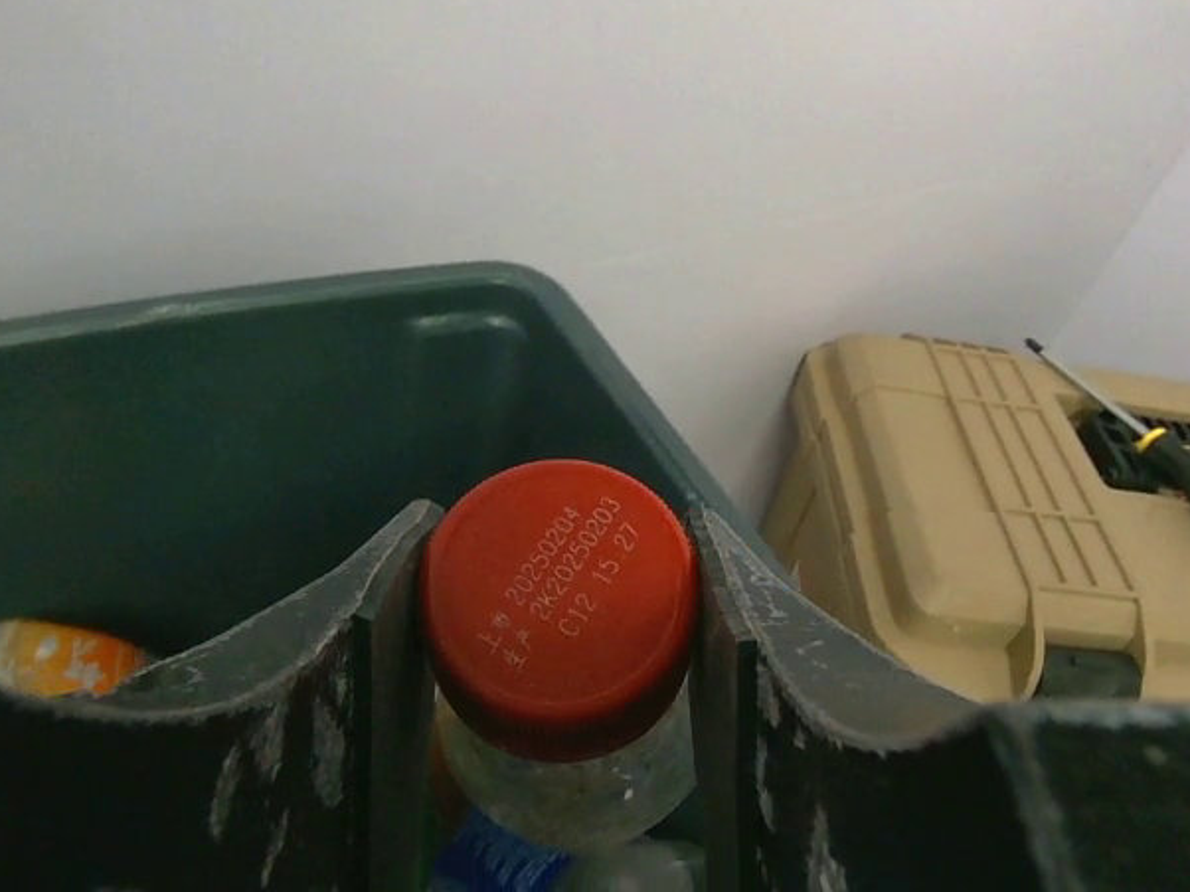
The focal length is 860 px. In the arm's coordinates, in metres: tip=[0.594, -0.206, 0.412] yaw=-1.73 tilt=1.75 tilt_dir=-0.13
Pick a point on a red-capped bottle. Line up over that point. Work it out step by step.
Red-capped bottle: at (558, 566)
Spot straight below the gripper: below the picture
Gap right in the picture ≈ -0.003 m
Gap up in the picture ≈ -0.029 m (measured parallel to the ground, though from here the point appears above the landing spot)
Picture right, in the arm's axes = (cos(yaw), sin(yaw)) = (cos(-1.73), sin(-1.73)) = (-0.159, -0.987)
Picture up, in the arm's axes = (-sin(yaw), cos(yaw)) = (0.987, -0.159)
Move = gap right · picture right + gap up · picture up = -0.003 · (-0.159, -0.987) + (-0.029) · (0.987, -0.159) = (-0.028, 0.008) m
Target = tip + move = (0.594, -0.206) + (-0.028, 0.008) = (0.566, -0.198) m
Length of the move = √((-0.028)² + 0.008²) = 0.029 m
Already lined up (within 0.02 m)? 0.029 ≥ 0.02, so no
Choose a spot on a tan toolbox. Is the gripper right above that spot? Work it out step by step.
Tan toolbox: at (1036, 580)
Spot straight below the gripper: below the picture
Gap right in the picture ≈ 0.236 m
Gap up in the picture ≈ 0.153 m
Picture right, in the arm's axes = (cos(yaw), sin(yaw)) = (cos(-1.73), sin(-1.73)) = (-0.159, -0.987)
Picture up, in the arm's axes = (-sin(yaw), cos(yaw)) = (0.987, -0.159)
Move = gap right · picture right + gap up · picture up = 0.236 · (-0.159, -0.987) + 0.153 · (0.987, -0.159) = (0.113, -0.257) m
Target = tip + move = (0.594, -0.206) + (0.113, -0.257) = (0.707, -0.463) m
Length of the move = √(0.113² + (-0.257)²) = 0.281 m
Lined up (within 0.02 m)? 0.281 ≥ 0.02, so no
